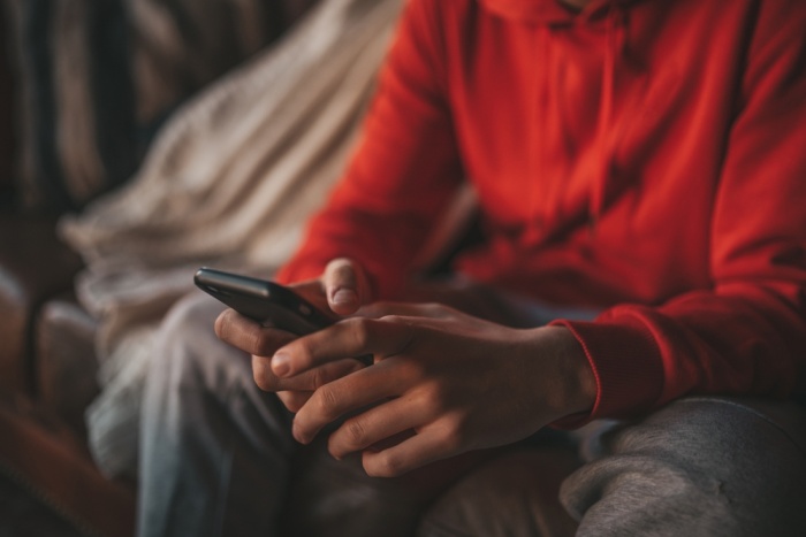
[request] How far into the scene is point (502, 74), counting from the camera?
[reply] 90.1 centimetres
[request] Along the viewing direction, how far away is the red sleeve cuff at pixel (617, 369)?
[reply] 68.7 centimetres
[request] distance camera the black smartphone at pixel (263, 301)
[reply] 64.3 centimetres
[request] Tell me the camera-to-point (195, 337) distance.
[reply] 82.4 centimetres
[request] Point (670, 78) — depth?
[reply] 80.1 centimetres
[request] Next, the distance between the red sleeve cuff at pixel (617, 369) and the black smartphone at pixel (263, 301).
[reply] 21.5 centimetres
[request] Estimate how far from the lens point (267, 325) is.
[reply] 68.4 centimetres
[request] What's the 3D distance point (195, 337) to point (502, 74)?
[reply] 31.3 centimetres
